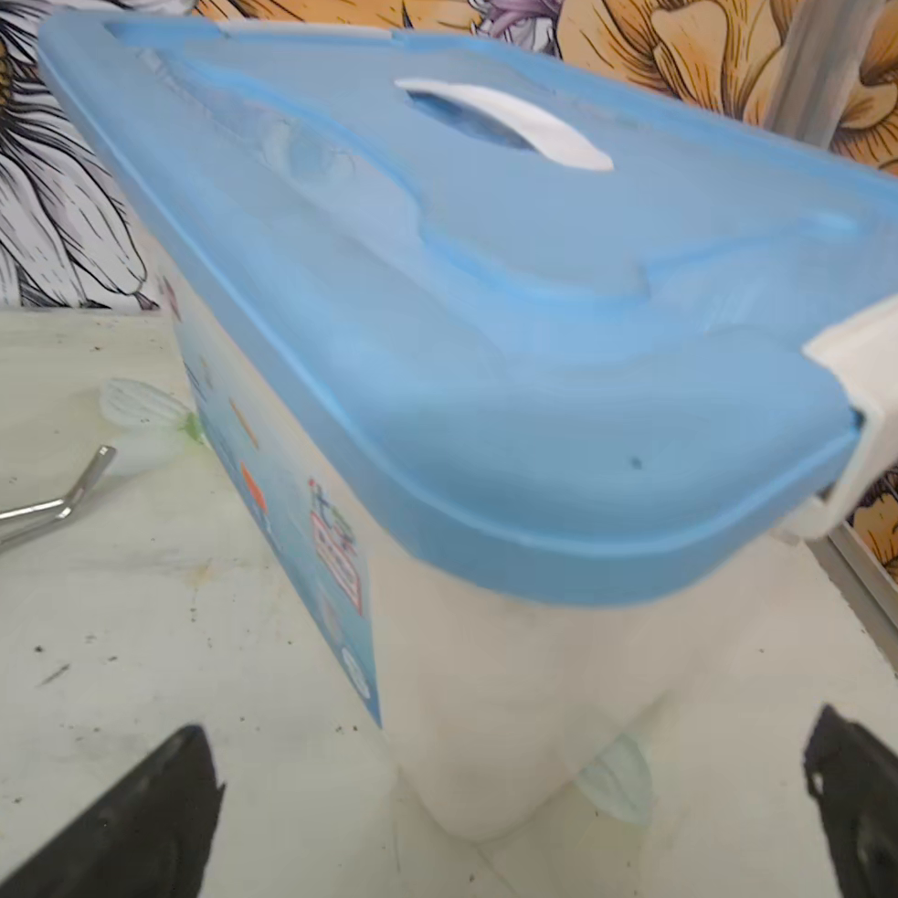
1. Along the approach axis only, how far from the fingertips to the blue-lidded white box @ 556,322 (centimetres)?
4.6 centimetres.
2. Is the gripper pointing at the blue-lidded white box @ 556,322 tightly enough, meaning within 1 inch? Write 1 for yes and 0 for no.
0
